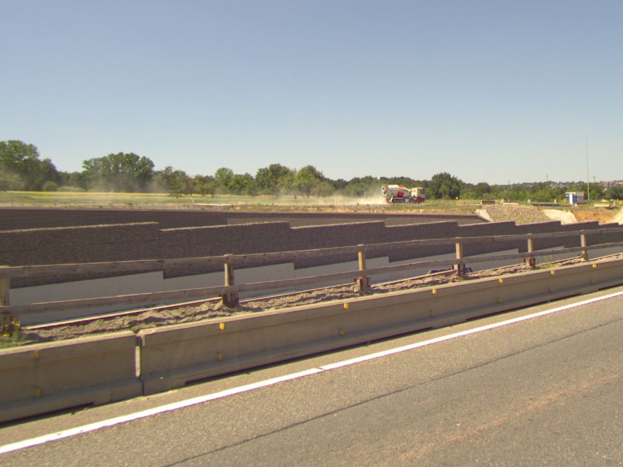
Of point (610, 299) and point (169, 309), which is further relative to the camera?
point (169, 309)

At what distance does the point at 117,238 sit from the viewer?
34.2m

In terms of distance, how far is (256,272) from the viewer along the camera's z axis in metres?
39.5

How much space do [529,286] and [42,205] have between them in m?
81.2

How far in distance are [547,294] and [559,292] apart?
360 millimetres

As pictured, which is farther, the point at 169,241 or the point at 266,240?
the point at 266,240

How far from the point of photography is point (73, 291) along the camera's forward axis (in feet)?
107

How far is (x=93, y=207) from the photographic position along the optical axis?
261 feet

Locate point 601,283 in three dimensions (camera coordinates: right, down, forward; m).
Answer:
(5.33, 0.88, 9.66)

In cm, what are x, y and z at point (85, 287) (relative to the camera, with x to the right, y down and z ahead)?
(-1307, 295, 3290)

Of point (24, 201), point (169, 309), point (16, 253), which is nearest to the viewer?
point (16, 253)

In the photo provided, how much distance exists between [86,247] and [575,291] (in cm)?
2988

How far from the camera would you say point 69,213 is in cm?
7781

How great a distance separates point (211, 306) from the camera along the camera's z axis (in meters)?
36.7

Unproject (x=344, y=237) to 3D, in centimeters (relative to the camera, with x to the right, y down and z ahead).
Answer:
(273, 31, 4459)

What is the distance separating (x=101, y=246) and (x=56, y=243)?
2463mm

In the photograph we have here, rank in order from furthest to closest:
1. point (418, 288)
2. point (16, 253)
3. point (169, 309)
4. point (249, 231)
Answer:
point (249, 231) → point (169, 309) → point (16, 253) → point (418, 288)

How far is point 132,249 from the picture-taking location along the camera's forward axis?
3471 centimetres

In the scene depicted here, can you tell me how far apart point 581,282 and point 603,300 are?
1017mm

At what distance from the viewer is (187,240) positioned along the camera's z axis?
36.8 metres

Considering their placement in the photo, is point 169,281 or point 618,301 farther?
point 169,281

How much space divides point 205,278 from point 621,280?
98.8 ft

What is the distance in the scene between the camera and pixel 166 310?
35193mm
